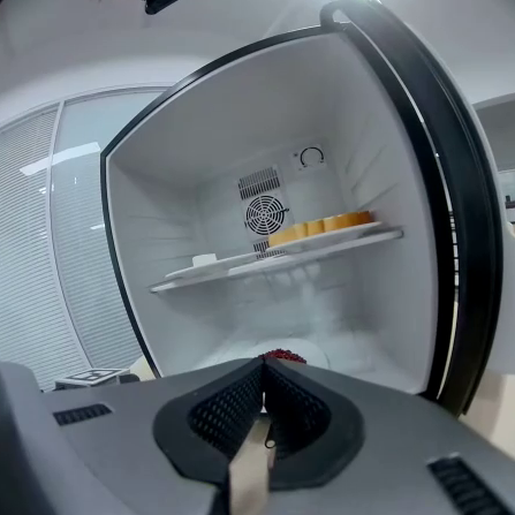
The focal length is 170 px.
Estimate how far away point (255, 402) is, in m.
0.094
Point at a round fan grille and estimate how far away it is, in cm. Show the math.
Position in the image: (264, 213)
Endpoints: (245, 215), (283, 215)
Apparent size = 283 − 245 = 38 px
Physical size ≈ 8.1 cm
Distance from the camera = focal length × physical size / apparent size = 170 × 8.1 / 38 = 36.2 cm
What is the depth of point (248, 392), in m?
0.087
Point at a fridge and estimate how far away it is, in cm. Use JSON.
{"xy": [375, 304], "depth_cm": 27.4}
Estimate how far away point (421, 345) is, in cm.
14.2
